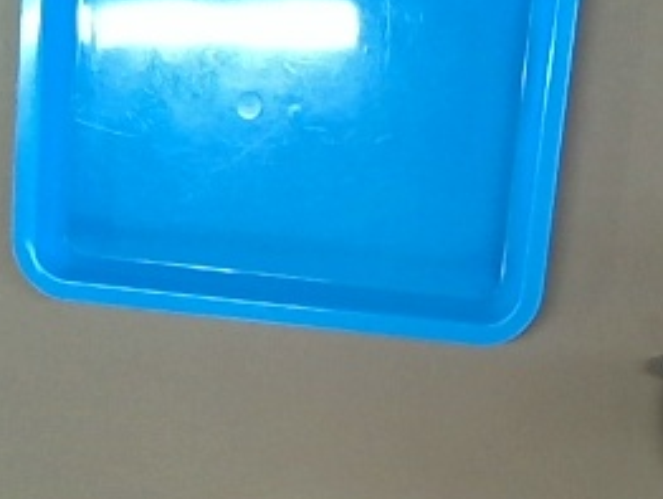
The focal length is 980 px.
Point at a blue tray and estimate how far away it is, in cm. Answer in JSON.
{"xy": [292, 107], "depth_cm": 61.9}
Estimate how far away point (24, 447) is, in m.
0.66
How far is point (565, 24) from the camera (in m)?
0.58
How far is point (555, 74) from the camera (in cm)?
58.8
